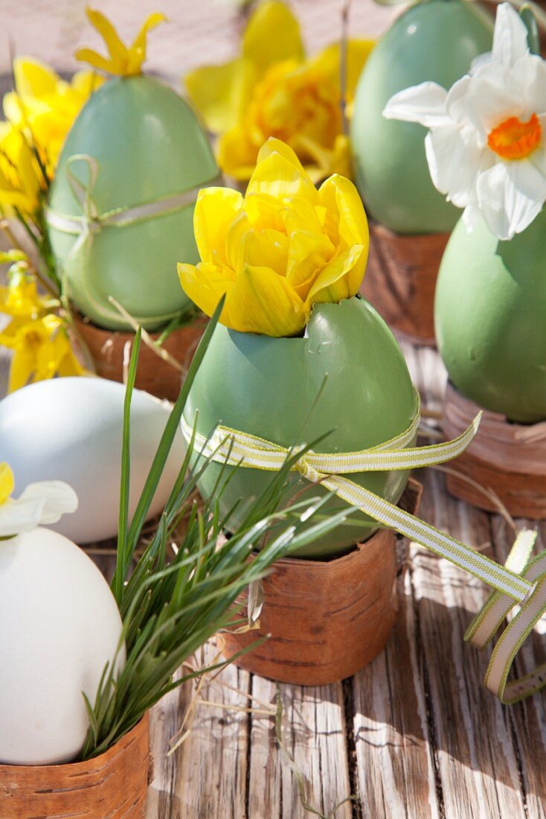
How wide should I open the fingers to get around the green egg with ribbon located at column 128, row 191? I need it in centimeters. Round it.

4 centimeters

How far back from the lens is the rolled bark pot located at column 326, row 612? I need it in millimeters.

320 millimeters

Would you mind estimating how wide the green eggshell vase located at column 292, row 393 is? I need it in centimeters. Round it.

5 centimeters

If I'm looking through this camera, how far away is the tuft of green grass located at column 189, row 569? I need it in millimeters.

288 millimeters

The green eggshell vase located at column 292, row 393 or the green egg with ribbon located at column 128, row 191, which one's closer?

the green eggshell vase

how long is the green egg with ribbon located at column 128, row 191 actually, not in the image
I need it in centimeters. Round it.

8 centimeters

